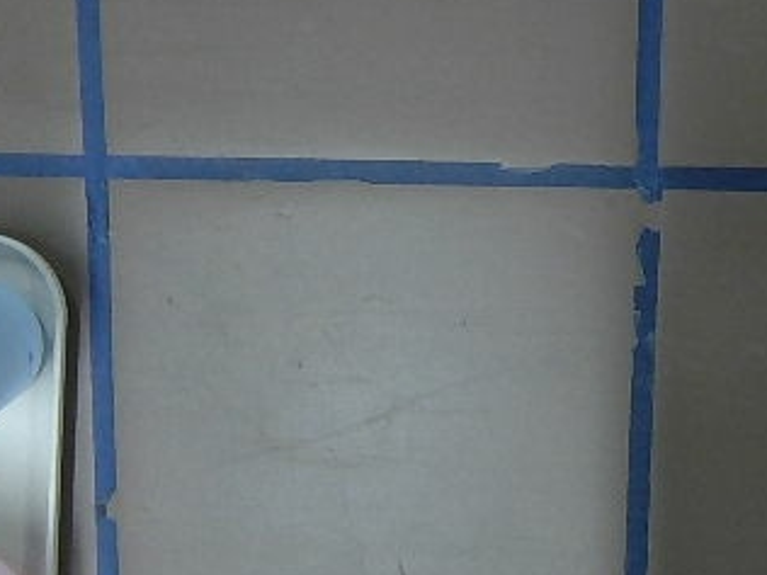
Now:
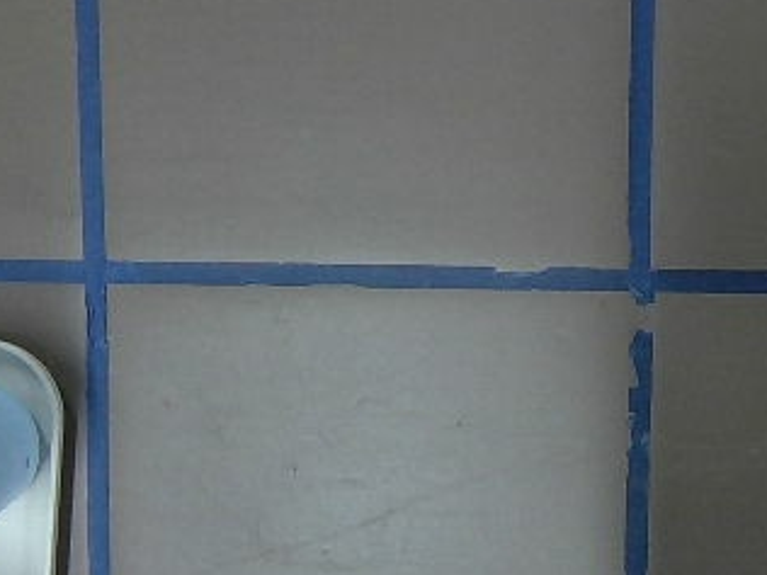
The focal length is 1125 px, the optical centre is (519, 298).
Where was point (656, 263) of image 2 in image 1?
[664, 160]
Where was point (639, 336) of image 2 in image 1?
[646, 234]
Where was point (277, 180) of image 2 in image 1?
[280, 73]
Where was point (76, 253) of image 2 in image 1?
[76, 147]
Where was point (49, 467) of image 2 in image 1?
[53, 363]
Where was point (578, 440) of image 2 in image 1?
[584, 338]
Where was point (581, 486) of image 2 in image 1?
[586, 385]
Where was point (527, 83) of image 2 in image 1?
out of view
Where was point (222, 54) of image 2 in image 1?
out of view
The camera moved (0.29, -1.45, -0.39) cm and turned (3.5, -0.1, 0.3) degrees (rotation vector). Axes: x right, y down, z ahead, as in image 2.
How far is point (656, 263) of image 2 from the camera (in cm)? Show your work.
Match in image 1: (664, 160)
Lens distortion: small
With the camera's turn undone = (664, 160) rotated by (-3.5, 0.1, -0.3) degrees = (665, 229)
Shift in y = 229 − 263 = -34 px
Pixels from centre = 229 − 298 = -69 px
Depth = (focal length × move down − pixels from centre × move ahead) ÷ shift = (1125 × (-1.45) − (-69) × (-0.39)) ÷ (-34) = (-1631.25 − 26.91) ÷ (-34) = -1658.16 ÷ (-34) = 48.8 cm
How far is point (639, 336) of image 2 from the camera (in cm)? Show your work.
Match in image 1: (646, 234)
Lens distortion: small
With the camera's turn undone = (646, 234) rotated by (-3.5, 0.1, -0.3) degrees = (648, 302)
Shift in y = 302 − 336 = -34 px
Pixels from centre = 302 − 298 = 4 px
Depth = (focal length × move down − pixels from centre × move ahead) ÷ shift = (1125 × (-1.45) − 4 × (-0.39)) ÷ (-34) = (-1631.25 − (-1.56)) ÷ (-34) = -1629.69 ÷ (-34) = 47.9 cm
